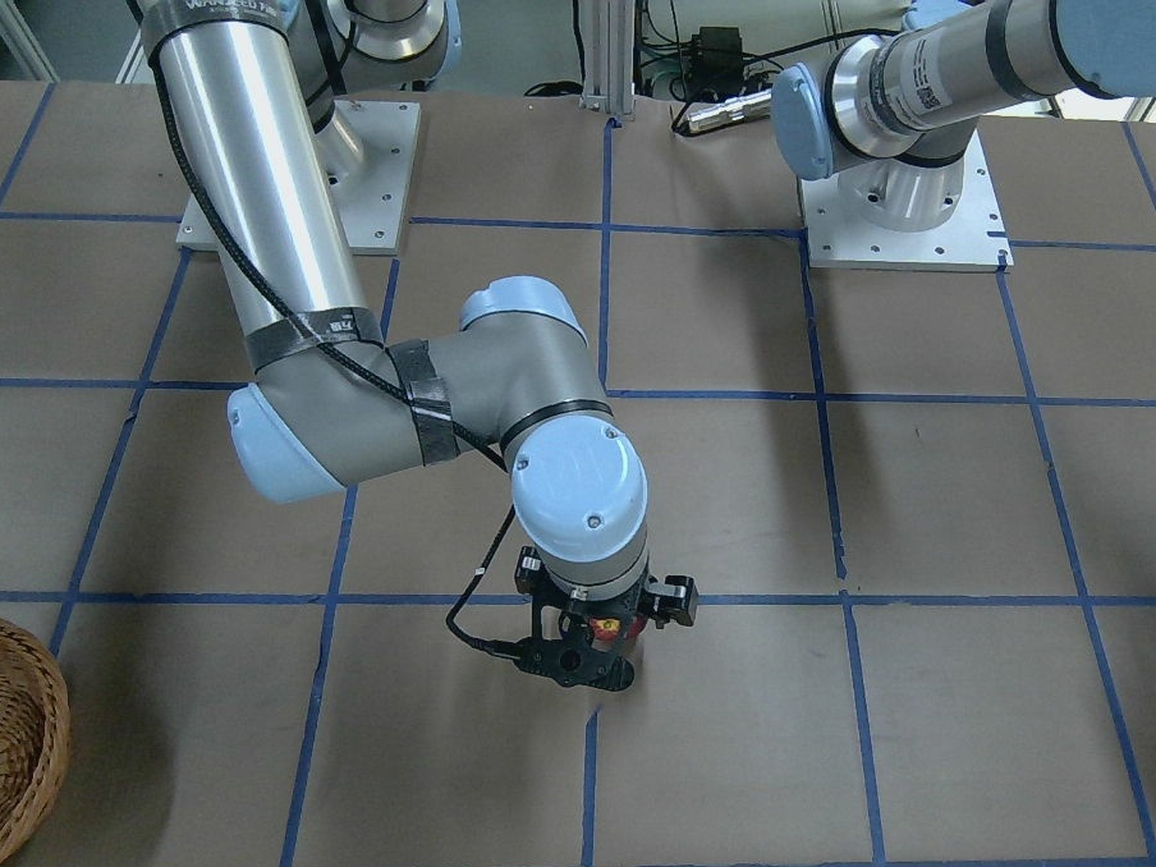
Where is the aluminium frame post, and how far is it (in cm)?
(609, 31), 109.4 cm
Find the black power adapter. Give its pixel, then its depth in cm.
(714, 58), 222.7 cm
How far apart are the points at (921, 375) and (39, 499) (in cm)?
92.1
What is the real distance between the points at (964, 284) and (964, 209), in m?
0.11
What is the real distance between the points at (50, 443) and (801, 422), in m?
0.77
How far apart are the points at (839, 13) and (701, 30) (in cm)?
39.6
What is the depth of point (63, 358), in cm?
95.5
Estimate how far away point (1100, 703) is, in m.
0.83
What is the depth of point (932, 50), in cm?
75.1
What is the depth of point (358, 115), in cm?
114.3
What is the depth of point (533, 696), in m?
0.80
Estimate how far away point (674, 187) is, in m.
1.14
